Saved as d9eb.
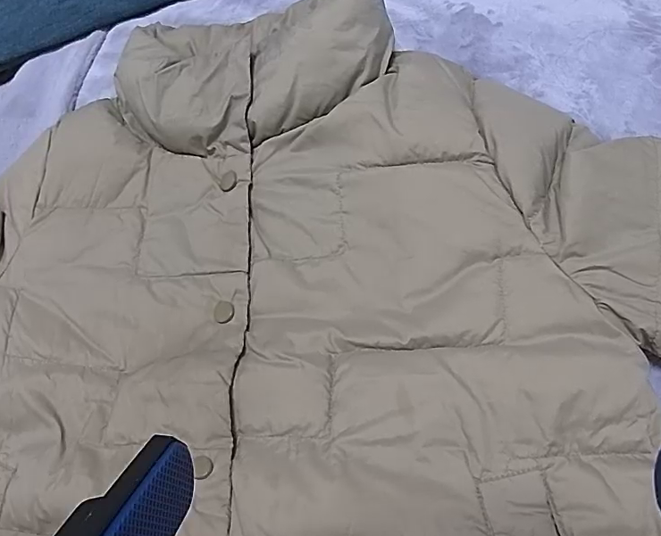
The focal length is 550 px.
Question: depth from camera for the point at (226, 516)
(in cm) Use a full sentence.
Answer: The point at (226, 516) lies at roughly 27.6 centimetres from the camera.

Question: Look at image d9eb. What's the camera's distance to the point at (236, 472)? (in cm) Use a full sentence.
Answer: The point at (236, 472) sits 28.9 centimetres from the camera.

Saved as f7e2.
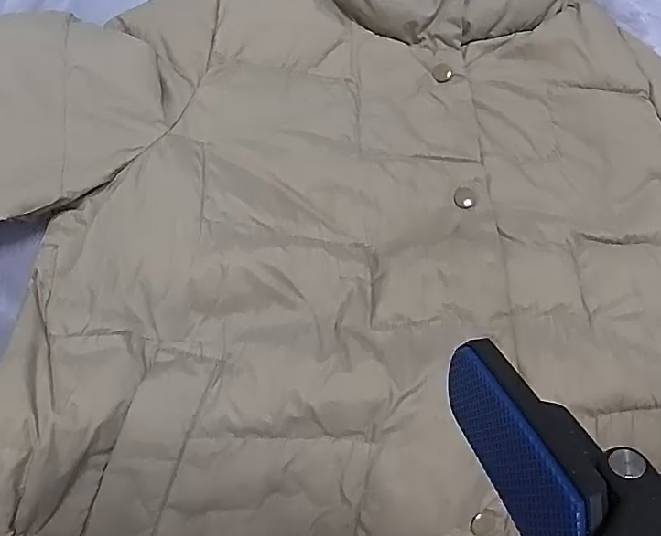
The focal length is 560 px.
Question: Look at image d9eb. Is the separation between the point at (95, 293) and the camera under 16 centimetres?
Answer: No.

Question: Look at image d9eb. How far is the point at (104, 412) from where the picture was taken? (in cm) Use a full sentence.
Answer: Measured from the camera, the point at (104, 412) is 32.3 centimetres away.

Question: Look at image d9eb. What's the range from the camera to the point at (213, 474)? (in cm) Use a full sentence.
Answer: Seen from the camera, the point at (213, 474) lies at a depth of 29.1 centimetres.

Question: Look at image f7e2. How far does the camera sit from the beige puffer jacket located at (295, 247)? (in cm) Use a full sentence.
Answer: Seen from the camera, the beige puffer jacket located at (295, 247) lies at a depth of 32.9 centimetres.

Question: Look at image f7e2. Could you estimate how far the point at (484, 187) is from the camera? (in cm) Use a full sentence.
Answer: Relative to the camera, the point at (484, 187) sits at a depth of 36.3 centimetres.

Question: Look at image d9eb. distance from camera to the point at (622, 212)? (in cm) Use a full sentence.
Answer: The distance between the camera and the point at (622, 212) comes out to 31.9 centimetres.

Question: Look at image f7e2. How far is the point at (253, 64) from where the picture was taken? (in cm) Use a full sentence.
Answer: The point at (253, 64) lies at roughly 36.6 centimetres from the camera.

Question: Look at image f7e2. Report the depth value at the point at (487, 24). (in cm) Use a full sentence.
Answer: Along the camera's viewing axis, the point at (487, 24) is 39.7 centimetres out.

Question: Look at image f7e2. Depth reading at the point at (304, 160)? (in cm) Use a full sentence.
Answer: The distance from the camera to the point at (304, 160) is 34.1 centimetres.

